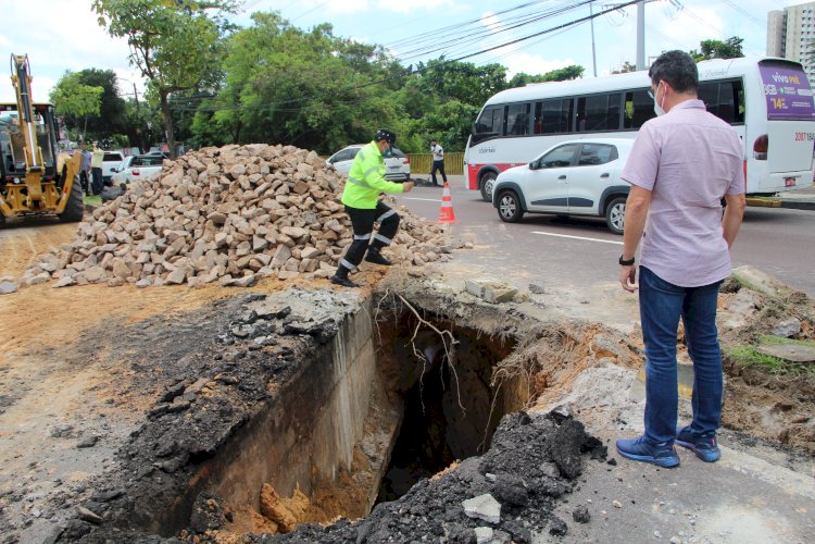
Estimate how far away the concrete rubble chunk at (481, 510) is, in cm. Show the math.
Opposite edges: (462, 507), (501, 507)
Real size ≈ 17.0 cm
Size in pixels = 501 - 462 = 39 px
Focal length ≈ 600 px
Depth = focal length * real size / size in pixels = 600 * 17.0 / 39 = 261.5 cm
